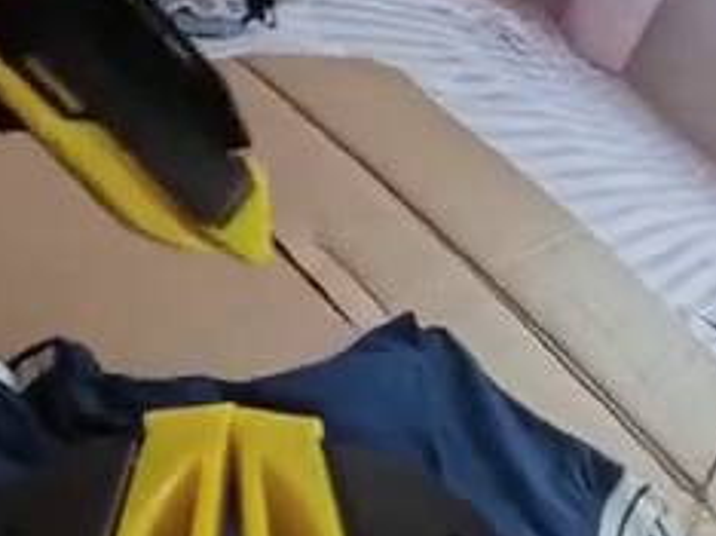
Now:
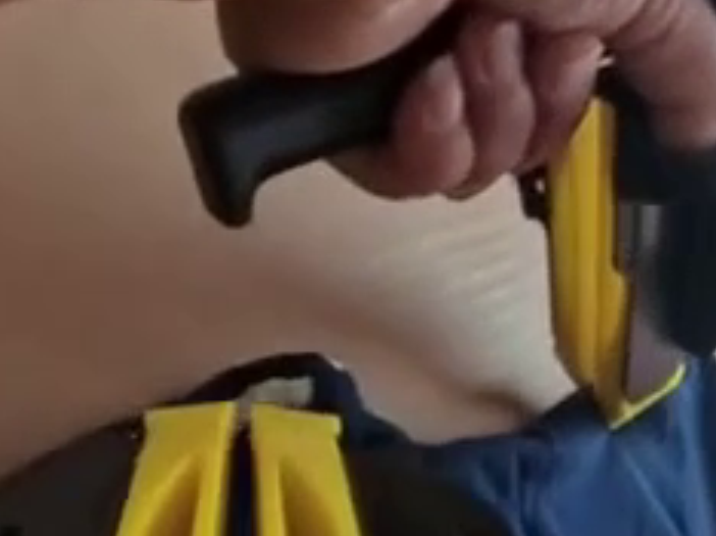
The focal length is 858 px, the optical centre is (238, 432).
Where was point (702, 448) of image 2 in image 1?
[454, 404]
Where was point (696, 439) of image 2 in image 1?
[446, 397]
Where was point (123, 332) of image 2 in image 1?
out of view
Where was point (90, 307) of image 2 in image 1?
out of view
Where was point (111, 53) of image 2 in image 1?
out of view
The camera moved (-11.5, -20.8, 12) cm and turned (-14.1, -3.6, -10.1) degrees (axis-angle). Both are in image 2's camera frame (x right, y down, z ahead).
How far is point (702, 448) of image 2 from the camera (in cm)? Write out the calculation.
In image 1: (454, 404)
Lens distortion: too large to triangulate
Estimated depth: about 67.4 cm
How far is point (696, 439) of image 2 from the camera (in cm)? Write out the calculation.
In image 1: (446, 397)
Lens distortion: too large to triangulate
Estimated depth: about 66.6 cm
